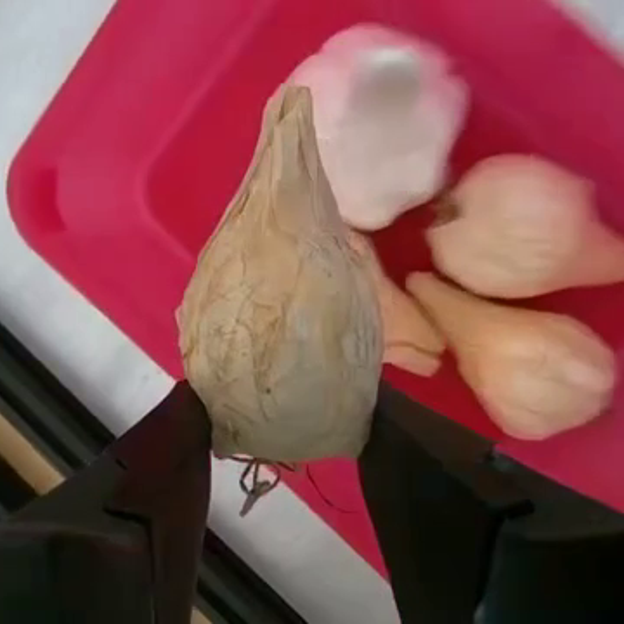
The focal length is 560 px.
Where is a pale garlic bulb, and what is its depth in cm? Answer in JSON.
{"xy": [534, 361], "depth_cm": 16.3}
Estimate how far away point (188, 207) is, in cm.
21.3
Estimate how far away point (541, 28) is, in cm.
17.1
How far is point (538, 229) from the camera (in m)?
0.148
